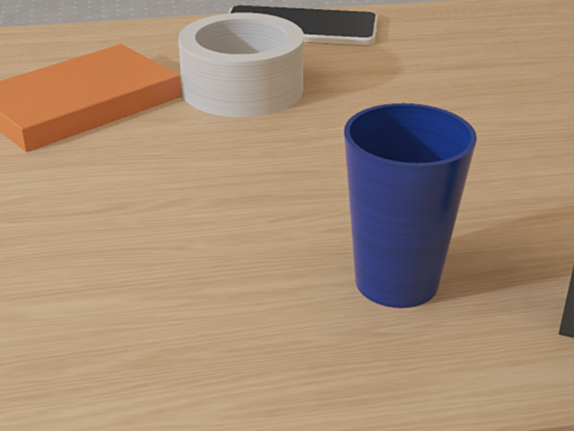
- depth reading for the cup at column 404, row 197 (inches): 18.7
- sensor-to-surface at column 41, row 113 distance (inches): 27.0
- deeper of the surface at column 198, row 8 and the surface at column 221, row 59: surface at column 198, row 8
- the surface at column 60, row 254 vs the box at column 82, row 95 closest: surface at column 60, row 254
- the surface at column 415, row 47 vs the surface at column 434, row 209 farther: surface at column 415, row 47
